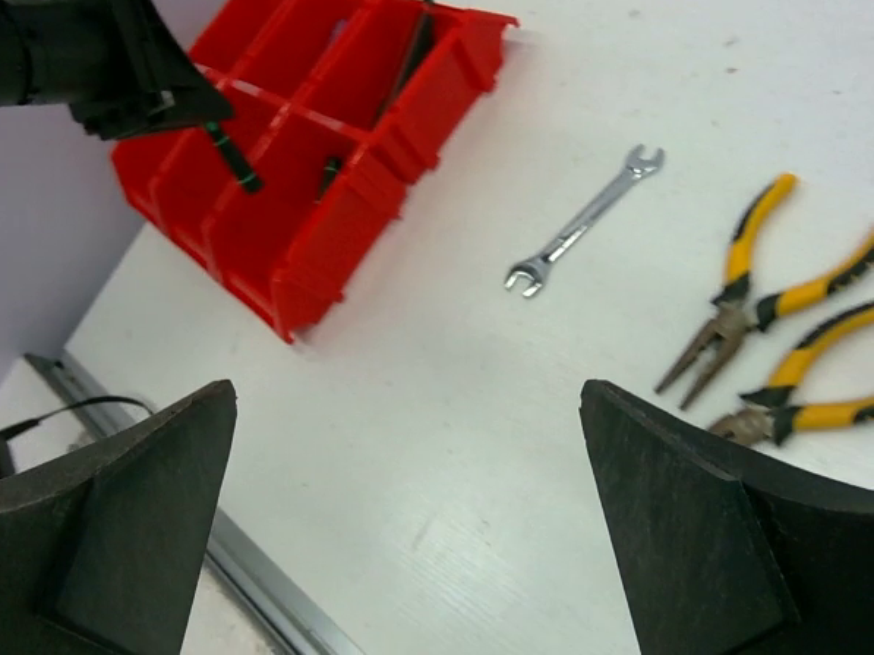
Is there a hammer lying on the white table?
No
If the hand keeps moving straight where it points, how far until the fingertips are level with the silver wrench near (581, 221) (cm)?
25.0 cm in the pointing direction.
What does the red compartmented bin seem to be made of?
Plastic
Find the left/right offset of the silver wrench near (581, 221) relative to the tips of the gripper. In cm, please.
My estimate is 13.0 cm to the right.
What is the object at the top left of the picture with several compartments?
It is a red bin divided into sections.
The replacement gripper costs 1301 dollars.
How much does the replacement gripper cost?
The replacement gripper costs 1301 dollars.
